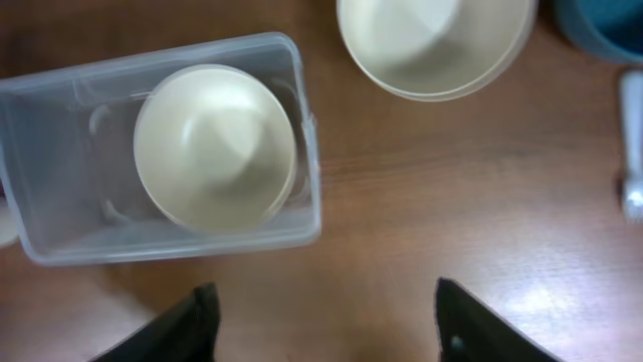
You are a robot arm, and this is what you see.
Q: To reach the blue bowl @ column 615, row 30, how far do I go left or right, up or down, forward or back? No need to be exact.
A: 31 centimeters to the right, then 7 centimeters up, then 30 centimeters forward
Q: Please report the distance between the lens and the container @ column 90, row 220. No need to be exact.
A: approx. 41 centimeters
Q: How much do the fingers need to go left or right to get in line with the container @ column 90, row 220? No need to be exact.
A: 29 centimeters to the left
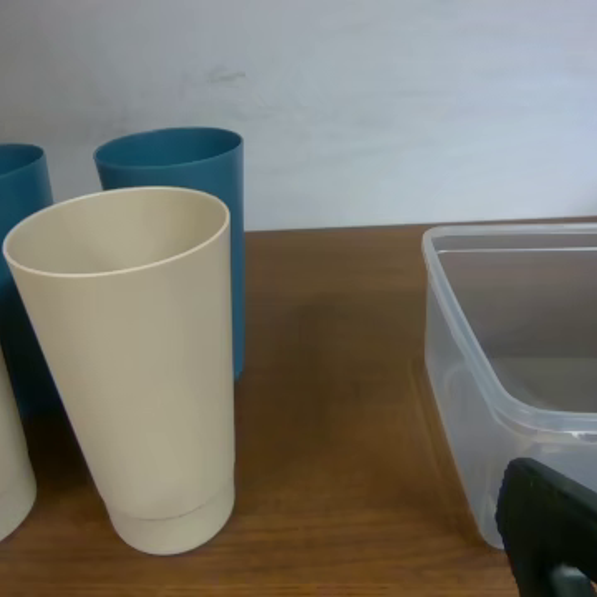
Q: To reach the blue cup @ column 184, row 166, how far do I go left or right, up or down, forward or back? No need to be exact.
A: 3 centimeters to the left, then 1 centimeter up, then 22 centimeters forward
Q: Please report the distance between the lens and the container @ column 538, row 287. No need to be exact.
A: approx. 36 centimeters
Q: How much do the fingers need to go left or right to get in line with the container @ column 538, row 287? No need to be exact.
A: 20 centimeters to the right
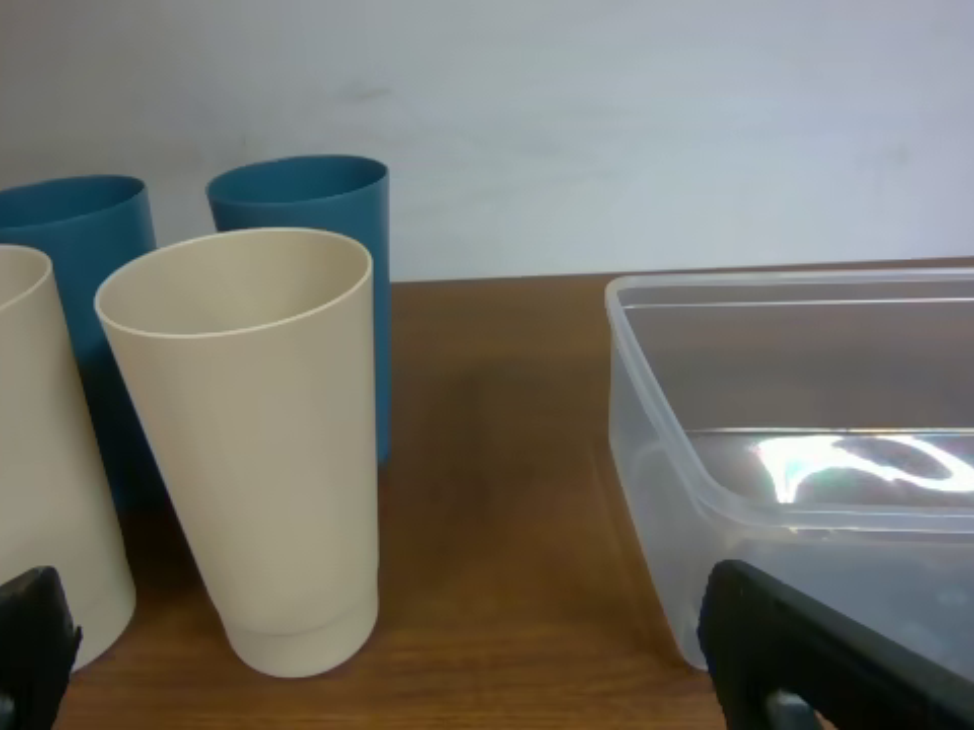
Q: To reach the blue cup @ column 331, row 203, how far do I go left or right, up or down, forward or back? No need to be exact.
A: 3 centimeters to the left, then 1 centimeter up, then 22 centimeters forward
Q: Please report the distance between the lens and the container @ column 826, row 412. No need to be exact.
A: approx. 38 centimeters
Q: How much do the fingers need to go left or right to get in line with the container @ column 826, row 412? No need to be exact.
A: 25 centimeters to the right
